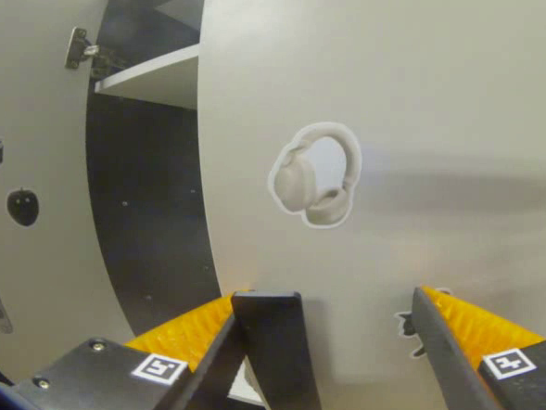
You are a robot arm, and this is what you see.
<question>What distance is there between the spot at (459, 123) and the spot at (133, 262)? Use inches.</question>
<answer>17.0</answer>
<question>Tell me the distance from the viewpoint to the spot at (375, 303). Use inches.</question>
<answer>5.7</answer>
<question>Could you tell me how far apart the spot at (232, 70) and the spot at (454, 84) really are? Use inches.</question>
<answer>4.5</answer>
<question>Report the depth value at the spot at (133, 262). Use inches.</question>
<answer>15.7</answer>
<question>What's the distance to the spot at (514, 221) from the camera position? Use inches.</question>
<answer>4.5</answer>
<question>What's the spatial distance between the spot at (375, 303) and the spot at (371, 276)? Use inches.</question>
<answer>0.8</answer>
